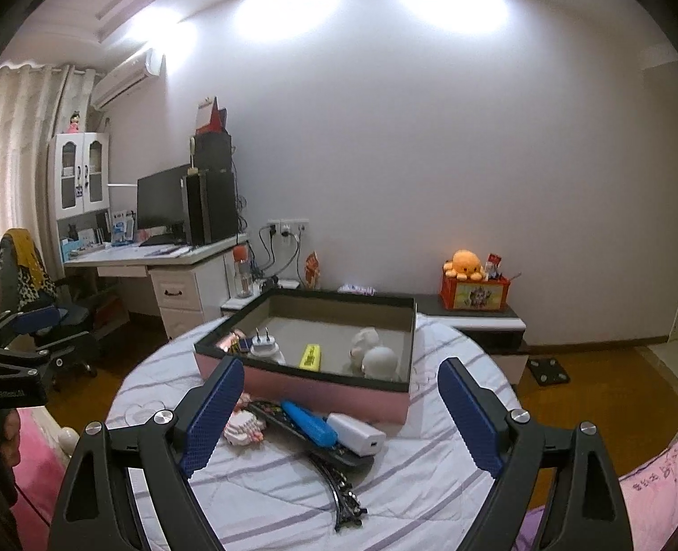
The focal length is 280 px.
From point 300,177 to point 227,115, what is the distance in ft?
2.085

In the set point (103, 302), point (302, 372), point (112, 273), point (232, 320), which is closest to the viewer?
point (302, 372)

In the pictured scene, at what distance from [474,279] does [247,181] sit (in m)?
1.309

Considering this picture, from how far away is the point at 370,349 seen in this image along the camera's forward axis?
1.125ft

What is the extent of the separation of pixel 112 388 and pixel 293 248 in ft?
4.680

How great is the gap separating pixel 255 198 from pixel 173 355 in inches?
49.47

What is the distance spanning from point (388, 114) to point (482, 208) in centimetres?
68.8

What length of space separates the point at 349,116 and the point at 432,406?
54.45 inches

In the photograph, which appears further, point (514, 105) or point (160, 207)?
point (160, 207)

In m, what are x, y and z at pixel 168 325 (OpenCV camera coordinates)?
(-0.863, 0.245, 1.187)

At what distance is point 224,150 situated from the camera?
1273 mm

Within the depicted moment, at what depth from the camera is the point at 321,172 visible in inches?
54.26

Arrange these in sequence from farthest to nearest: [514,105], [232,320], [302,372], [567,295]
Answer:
[567,295] > [514,105] > [232,320] > [302,372]

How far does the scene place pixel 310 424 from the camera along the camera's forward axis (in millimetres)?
223

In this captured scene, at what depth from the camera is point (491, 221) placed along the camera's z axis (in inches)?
50.80

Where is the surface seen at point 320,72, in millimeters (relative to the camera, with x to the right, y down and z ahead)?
(-99, -1109, 1202)

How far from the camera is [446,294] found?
1.303m

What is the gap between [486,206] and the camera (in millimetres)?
1272

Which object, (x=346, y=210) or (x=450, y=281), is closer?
(x=450, y=281)

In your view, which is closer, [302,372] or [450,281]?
[302,372]

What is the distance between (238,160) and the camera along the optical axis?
1430mm

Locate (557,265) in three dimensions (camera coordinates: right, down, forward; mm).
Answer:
(1306, -74, 1266)

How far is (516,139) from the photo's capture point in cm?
112.3
